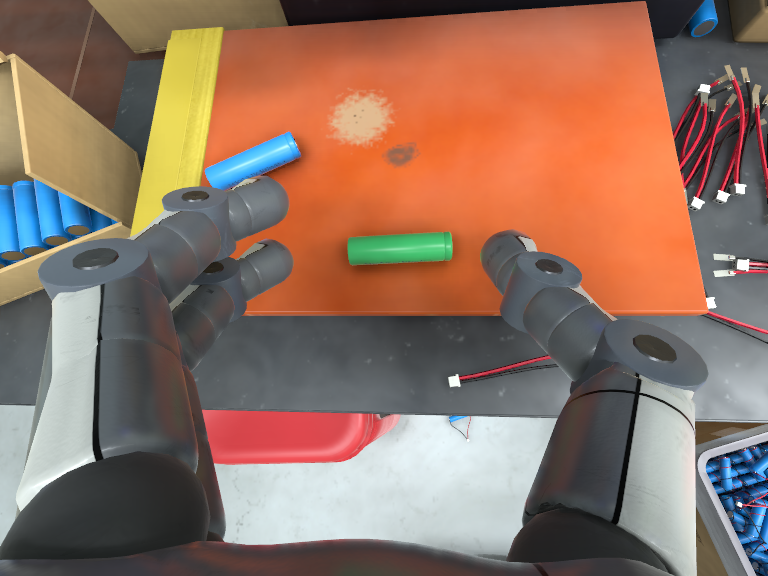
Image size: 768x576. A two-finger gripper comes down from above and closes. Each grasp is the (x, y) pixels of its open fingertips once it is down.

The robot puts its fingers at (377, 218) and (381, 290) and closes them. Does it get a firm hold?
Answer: Yes

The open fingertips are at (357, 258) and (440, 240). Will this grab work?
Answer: No

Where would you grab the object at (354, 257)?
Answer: [[398, 219], [400, 286]]

